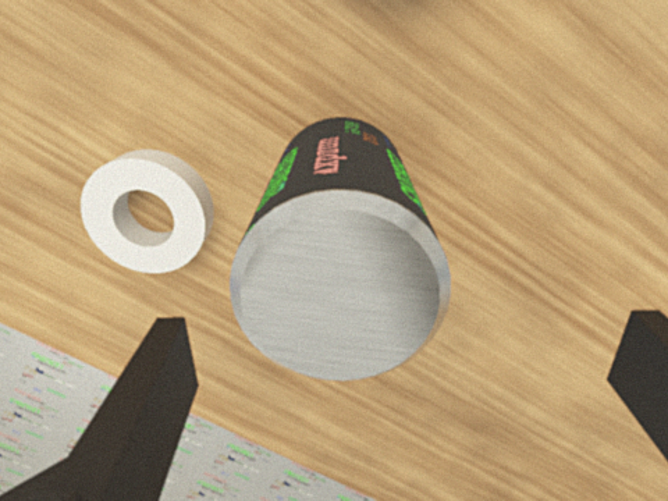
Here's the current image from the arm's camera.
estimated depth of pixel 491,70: 8.6 inches.
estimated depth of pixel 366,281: 5.1 inches.
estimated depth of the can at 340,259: 5.0 inches.
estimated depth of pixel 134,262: 9.6 inches.
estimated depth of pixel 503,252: 10.2 inches.
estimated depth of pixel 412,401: 12.2 inches.
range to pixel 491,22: 8.2 inches.
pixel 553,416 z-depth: 12.4 inches.
